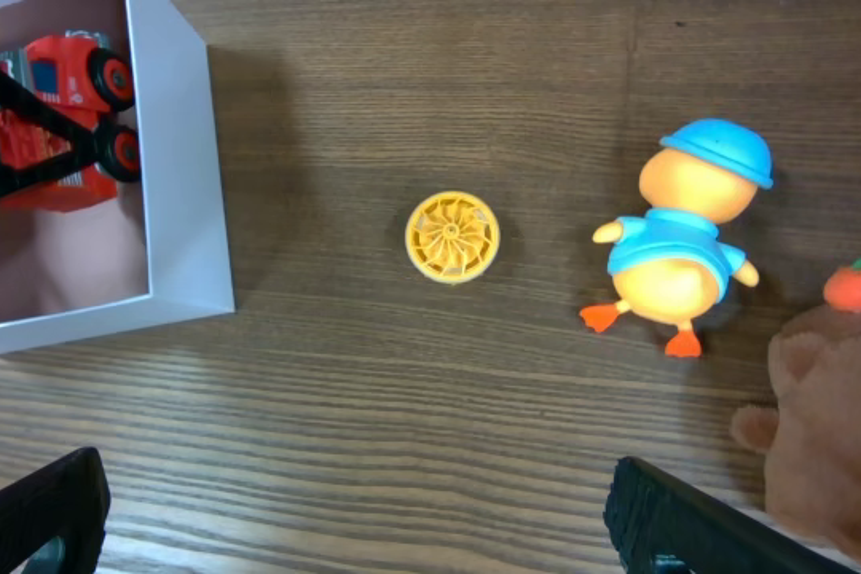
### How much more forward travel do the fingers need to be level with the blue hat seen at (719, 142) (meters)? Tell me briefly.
Estimated 0.18 m.

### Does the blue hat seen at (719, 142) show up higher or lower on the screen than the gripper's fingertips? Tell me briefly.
In the photo, the blue hat seen at (719, 142) appears higher than the gripper's fingertips.

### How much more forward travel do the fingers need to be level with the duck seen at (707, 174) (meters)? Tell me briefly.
Estimated 0.18 m.

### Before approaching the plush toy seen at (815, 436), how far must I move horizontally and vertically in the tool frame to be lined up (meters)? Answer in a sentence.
It's 0.20 m right and 0.08 m down in the gripper's frame.

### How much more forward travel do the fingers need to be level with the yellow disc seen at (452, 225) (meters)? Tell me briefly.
Estimated 0.20 m.

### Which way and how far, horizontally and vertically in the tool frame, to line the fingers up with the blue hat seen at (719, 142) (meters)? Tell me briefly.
Shift 0.17 m right and 0.03 m up.

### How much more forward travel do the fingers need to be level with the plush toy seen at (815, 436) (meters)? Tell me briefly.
Estimated 0.11 m.

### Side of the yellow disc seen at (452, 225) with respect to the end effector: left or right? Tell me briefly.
Right for the yellow disc seen at (452, 225).

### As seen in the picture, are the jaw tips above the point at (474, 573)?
Yes.

